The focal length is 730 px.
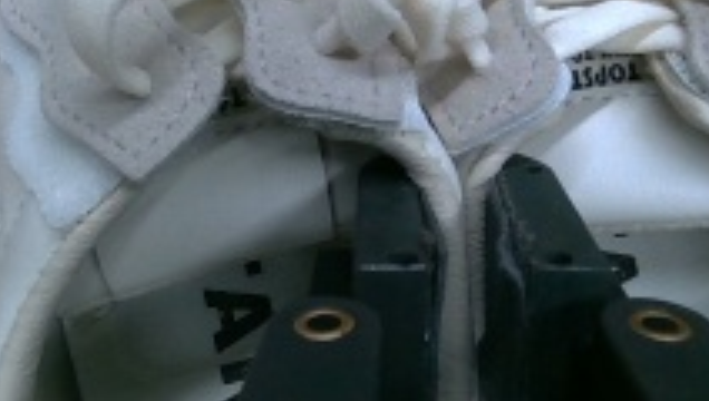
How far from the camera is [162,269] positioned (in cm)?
9.2

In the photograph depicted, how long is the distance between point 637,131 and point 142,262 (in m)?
0.067

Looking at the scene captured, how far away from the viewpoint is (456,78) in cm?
9.4

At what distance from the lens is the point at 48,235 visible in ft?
0.281

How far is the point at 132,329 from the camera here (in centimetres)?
9.8

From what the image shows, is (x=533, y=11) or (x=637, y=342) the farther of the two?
(x=533, y=11)

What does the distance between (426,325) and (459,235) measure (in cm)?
1.6

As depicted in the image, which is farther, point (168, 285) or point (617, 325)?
point (168, 285)

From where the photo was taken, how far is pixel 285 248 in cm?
9.5

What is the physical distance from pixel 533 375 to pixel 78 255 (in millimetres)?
53

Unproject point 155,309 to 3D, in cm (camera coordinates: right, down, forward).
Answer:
(-2.6, 1.4, 9.8)

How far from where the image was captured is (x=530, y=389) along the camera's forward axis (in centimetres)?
7.7

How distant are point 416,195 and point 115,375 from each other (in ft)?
0.154

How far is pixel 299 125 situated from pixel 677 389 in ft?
0.176

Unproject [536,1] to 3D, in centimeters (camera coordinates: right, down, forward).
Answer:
(2.5, -2.7, 9.6)

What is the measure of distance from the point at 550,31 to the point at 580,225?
0.028m

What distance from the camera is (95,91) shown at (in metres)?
0.088

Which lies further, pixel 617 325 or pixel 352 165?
pixel 352 165

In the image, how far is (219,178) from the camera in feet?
0.303

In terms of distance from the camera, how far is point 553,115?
0.090 metres

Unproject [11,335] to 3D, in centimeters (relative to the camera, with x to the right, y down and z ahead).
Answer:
(-3.9, 1.6, 8.5)
